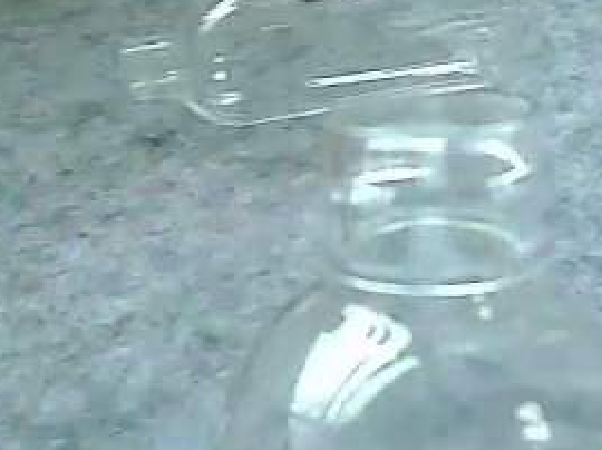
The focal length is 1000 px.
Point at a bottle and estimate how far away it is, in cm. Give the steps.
Location: (284, 45)
Edge pixels: (125, 72), (501, 10)
Span in the image = √((501 − 125)² + (72 − 10)²) = 381 px
True span ≈ 13.0 cm
Depth = focal length × true span ÷ span in the image = 1000 × 13.0 ÷ 381 = 34.1 cm
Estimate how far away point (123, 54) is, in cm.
33.9
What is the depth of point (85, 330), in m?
0.260
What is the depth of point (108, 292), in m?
0.269
